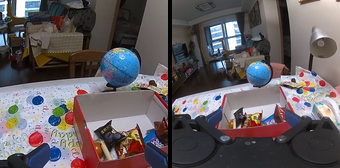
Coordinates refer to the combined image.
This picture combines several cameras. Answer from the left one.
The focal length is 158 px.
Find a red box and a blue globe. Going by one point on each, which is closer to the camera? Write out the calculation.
Red box: pixel (87, 135), depth ≈ 33.7 cm
Blue globe: pixel (120, 67), depth ≈ 48.4 cm
Depths: 33.7 < 48.4
Closer: red box
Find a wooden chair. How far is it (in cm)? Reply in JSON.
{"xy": [84, 61], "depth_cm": 95.8}
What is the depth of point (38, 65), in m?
1.947
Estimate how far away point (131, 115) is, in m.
0.557
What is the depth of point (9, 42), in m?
2.830
